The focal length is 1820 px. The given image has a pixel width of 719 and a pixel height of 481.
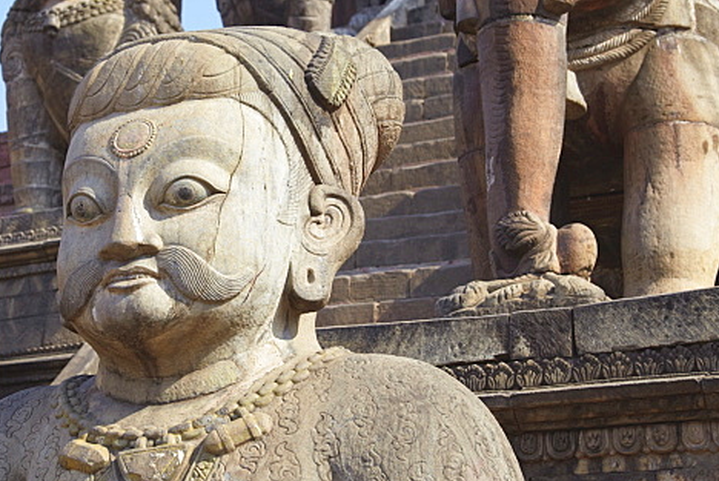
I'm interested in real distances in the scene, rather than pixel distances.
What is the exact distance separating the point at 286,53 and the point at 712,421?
146 centimetres

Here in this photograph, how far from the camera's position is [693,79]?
558 centimetres

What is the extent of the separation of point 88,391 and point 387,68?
104cm

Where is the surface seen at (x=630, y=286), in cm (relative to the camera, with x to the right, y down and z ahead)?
(79, 13, 539)

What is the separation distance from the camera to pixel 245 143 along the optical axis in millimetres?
3759

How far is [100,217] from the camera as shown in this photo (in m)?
3.68

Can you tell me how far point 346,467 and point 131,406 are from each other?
1.71 ft

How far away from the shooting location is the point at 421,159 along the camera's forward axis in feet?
32.2

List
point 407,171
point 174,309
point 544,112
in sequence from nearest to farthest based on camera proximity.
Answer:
1. point 174,309
2. point 544,112
3. point 407,171

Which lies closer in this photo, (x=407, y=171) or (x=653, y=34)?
(x=653, y=34)

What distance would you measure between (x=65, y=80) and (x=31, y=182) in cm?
62

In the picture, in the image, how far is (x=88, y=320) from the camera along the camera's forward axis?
363 centimetres

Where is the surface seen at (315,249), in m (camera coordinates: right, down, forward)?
(-0.09, 0.02, 3.84)

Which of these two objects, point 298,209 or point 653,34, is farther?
point 653,34

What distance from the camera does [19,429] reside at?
12.5ft

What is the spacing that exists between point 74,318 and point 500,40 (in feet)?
6.88

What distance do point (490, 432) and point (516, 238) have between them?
1779 millimetres

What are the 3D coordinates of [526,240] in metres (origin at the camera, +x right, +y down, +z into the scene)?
(0.47, 0.00, 5.23)

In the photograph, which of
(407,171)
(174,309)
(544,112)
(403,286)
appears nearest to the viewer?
(174,309)

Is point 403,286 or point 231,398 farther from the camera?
point 403,286

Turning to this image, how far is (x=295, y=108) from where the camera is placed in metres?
3.89

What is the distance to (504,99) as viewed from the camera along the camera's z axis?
5.37m

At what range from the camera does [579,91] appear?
5.64 m
